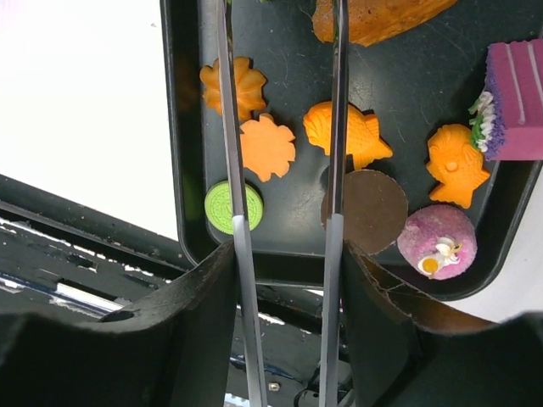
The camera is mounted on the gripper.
Is the pink round cake closer to the image's right edge than to its left edge? Answer: yes
Suppose someone nudged the pink round cake farther from the gripper. In the camera's view, would it shift left or right? Answer: right
Would tapping the brown disc at x=375, y=199 from the right move it closer to the middle of the image? Answer: yes
